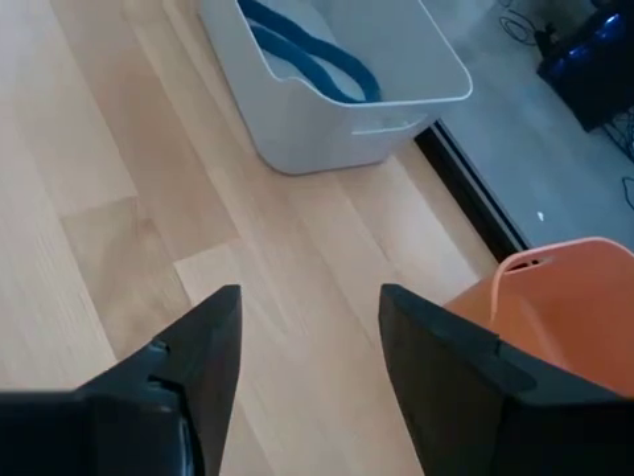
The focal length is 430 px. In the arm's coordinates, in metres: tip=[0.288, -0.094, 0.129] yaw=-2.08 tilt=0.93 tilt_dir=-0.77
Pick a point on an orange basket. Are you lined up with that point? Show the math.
Orange basket: pixel (571, 304)
Spot straight below the gripper: (201, 398)
Gap right in the image ~ 0.255 m
Gap up in the image ~ 0.071 m
Image right, in the arm's axes = (cos(yaw), sin(yaw)) = (cos(-2.08), sin(-2.08)) = (-0.487, -0.873)
Image up, in the arm's axes = (-sin(yaw), cos(yaw)) = (0.873, -0.487)
Move = gap right * image right + gap up * image up = 0.255 * (-0.487, -0.873) + 0.071 * (0.873, -0.487) = (-0.062, -0.257) m
Goal = tip + move = (0.288, -0.094) + (-0.062, -0.257) = (0.226, -0.351) m
Distance to move = sqrt((-0.062)**2 + (-0.257)**2) = 0.264 m
Lined up (within 0.02 m)? 0.264 >= 0.02, so no
